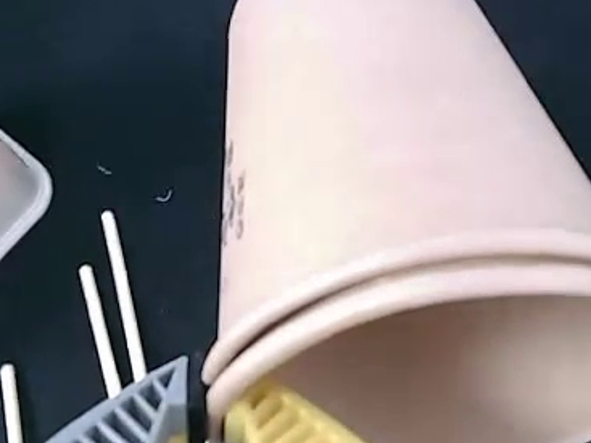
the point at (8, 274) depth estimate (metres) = 0.34
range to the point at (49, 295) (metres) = 0.33
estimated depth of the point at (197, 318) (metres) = 0.33
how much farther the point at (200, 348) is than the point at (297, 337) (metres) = 0.22
